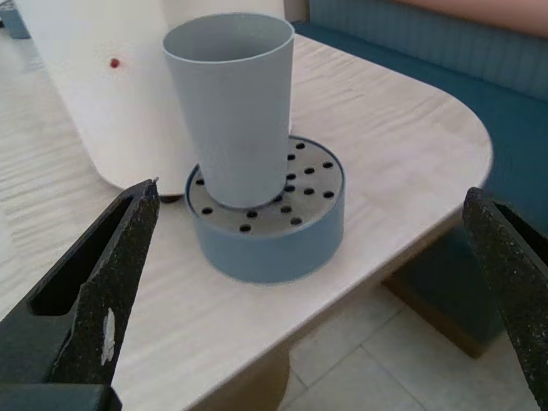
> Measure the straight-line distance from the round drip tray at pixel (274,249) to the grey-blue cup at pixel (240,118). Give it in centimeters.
It comes to 9.0 cm.
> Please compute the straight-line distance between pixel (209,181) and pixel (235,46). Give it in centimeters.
Roughly 9.1 cm.
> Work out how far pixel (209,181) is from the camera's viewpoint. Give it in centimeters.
Pixel (209,181) sits about 28.4 cm away.
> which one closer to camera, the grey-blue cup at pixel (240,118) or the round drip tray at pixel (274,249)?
The grey-blue cup, by the look of it.
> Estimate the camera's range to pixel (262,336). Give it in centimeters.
26.7 cm.
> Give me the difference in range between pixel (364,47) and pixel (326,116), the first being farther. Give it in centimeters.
by 82.5 cm
